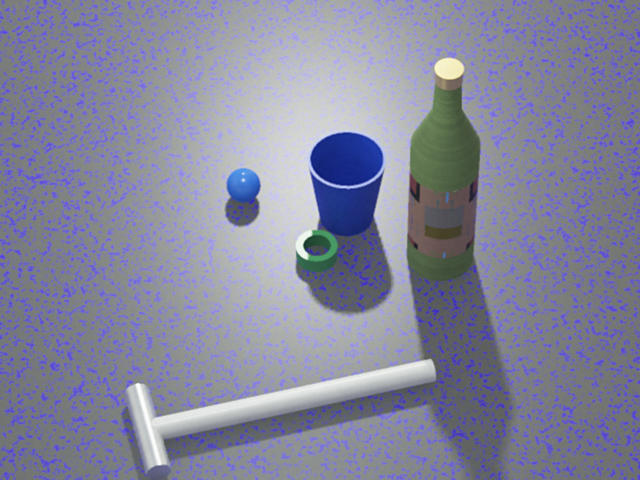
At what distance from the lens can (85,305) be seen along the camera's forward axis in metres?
2.823

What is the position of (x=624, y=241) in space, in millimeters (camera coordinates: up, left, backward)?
(-2, -347, -2881)

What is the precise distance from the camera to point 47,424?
106.89 inches

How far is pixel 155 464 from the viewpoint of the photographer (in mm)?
2648

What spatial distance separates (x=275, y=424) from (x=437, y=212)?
0.956ft

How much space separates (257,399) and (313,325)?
13.8 cm

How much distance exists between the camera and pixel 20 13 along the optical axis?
312.7cm

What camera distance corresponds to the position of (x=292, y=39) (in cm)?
309.6

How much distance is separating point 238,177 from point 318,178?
0.122 meters

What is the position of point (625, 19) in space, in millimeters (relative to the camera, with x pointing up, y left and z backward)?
(272, -377, -3117)

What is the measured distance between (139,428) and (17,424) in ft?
0.451

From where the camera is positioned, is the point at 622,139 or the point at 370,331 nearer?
the point at 370,331

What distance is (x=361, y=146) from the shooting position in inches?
113.00

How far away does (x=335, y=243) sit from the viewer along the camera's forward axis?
9.369 ft

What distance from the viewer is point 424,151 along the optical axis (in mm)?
2704

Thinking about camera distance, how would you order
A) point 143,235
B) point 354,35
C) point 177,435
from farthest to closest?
point 354,35 > point 143,235 > point 177,435
